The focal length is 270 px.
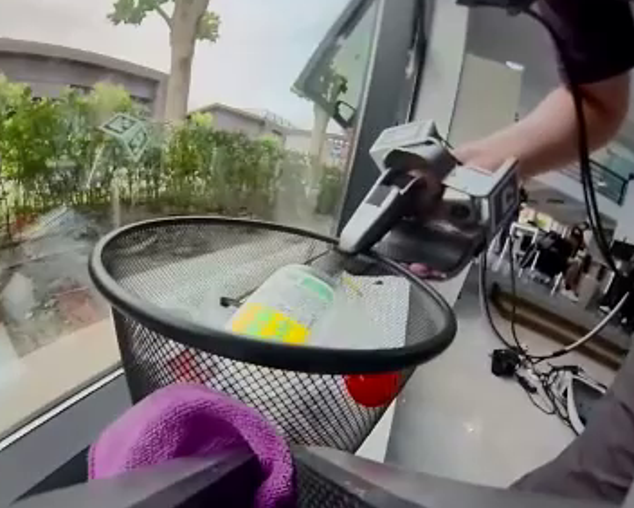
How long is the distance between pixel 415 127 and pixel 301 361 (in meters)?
0.30

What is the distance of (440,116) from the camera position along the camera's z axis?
5.460 ft

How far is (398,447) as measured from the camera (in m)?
0.77

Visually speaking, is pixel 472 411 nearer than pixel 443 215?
No

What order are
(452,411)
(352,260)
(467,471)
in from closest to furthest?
(352,260) < (467,471) < (452,411)

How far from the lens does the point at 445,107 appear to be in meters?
1.64

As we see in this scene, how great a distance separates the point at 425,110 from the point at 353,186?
106.6 centimetres

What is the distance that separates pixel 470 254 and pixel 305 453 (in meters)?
0.26

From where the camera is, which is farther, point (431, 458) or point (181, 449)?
point (431, 458)

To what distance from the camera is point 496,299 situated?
8.107 feet

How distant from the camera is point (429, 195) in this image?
274 millimetres

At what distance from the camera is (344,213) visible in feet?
3.56

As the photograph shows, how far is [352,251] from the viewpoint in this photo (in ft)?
0.85

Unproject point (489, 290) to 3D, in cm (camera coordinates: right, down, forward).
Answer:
(178.2, 30.8, 265.4)

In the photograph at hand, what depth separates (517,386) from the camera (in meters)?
1.24

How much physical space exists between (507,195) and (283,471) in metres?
0.28

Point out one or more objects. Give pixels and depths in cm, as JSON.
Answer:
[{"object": "purple cloth", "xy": [193, 426], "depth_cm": 8.4}]

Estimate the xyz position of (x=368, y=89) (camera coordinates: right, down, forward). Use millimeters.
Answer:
(197, -603, 973)
